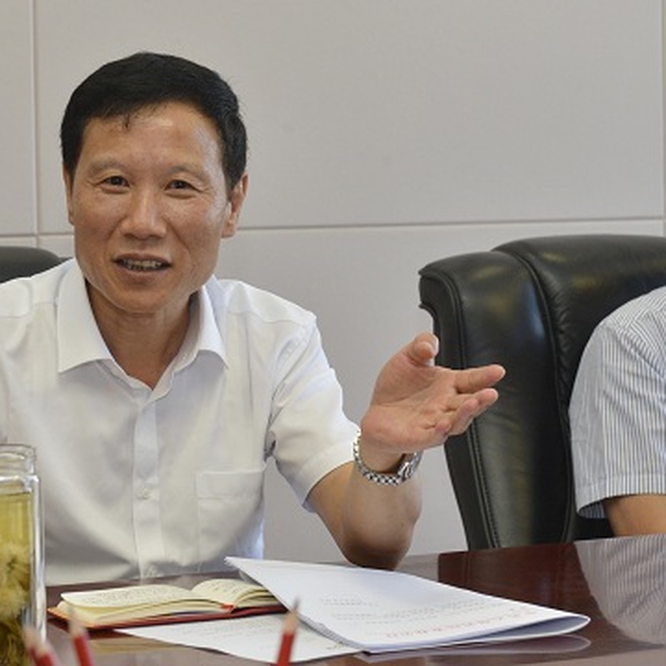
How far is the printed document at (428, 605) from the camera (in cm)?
172.5
